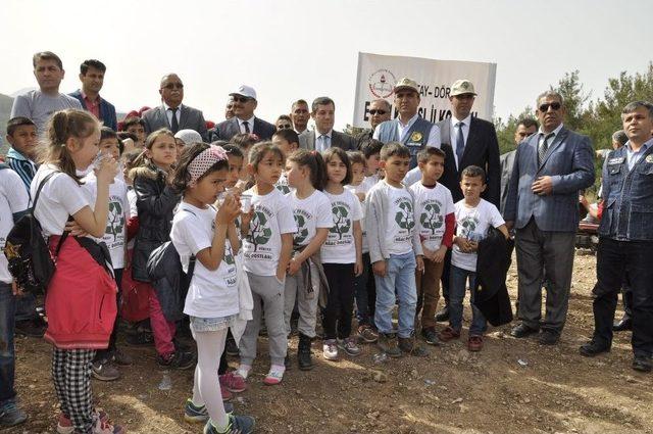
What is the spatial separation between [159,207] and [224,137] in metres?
2.35

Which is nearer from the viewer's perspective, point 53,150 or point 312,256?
point 53,150

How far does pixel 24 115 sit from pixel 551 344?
601 centimetres

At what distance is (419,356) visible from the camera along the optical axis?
15.5ft

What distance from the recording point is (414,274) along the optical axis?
15.8ft

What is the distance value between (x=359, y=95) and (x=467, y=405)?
540 cm

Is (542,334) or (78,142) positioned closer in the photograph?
(78,142)

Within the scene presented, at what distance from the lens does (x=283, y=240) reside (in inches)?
150

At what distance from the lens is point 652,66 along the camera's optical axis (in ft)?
73.7

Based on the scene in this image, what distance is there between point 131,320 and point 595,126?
2277cm

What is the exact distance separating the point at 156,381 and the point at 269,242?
1389 millimetres

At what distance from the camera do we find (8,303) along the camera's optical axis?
314cm

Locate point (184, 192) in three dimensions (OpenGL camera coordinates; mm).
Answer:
(-856, 147, -3008)

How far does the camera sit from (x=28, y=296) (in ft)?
15.4

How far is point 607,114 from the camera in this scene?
2281 cm

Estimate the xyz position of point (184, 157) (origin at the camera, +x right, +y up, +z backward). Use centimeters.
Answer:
(-84, 35, -294)

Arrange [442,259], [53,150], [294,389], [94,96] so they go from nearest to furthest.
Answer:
[53,150], [294,389], [442,259], [94,96]

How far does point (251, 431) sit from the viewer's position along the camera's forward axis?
3.22 m

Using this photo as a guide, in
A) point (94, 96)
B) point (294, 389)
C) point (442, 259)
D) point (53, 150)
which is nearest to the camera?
point (53, 150)

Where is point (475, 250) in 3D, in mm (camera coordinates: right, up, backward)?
(1490, -336, -4984)

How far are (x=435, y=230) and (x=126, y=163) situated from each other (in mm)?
2992

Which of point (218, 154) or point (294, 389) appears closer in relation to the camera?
point (218, 154)

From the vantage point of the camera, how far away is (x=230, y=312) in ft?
9.71
